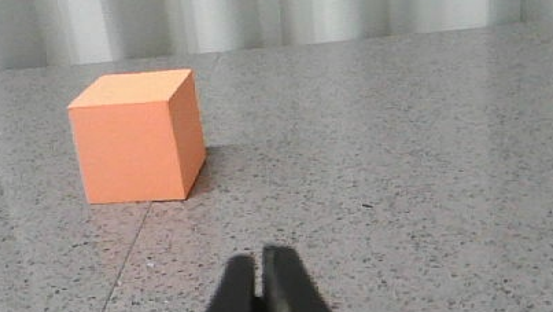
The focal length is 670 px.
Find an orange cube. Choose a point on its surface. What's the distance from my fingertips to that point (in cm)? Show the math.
Where the fingertips would meet: at (268, 301), depth ≈ 11.7 cm
Orange cube: at (137, 132), depth ≈ 38.5 cm
Ahead = object depth - fingertip depth = 38.5 - 11.7 = 26.8 cm
Right of the fingertips ≈ -6.7 cm
Down from the fingertips ≈ -2.2 cm
Distance = √(ahead² + right² + down²) = √(26.8² + (-6.7)² + (-2.2)²) = 27.7 cm
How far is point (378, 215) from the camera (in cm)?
35.3
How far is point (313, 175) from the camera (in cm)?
40.8
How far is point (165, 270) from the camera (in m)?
0.327
